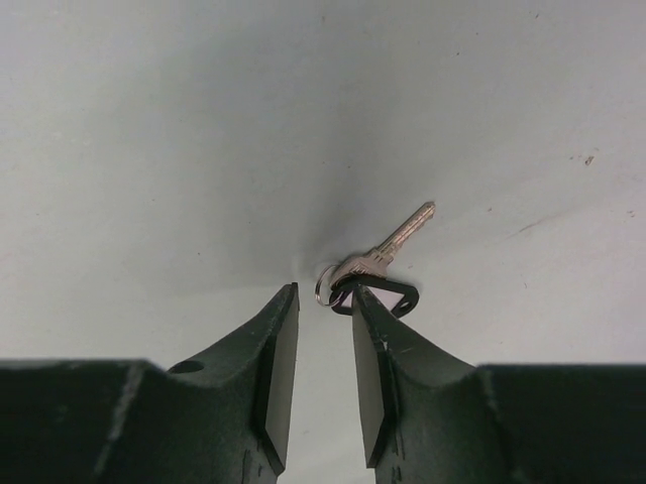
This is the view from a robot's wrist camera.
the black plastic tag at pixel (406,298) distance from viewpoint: 18 cm
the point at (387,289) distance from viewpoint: 17 cm
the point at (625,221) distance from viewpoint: 21 cm
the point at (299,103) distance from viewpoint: 11 cm
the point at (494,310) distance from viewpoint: 22 cm
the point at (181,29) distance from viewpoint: 9 cm
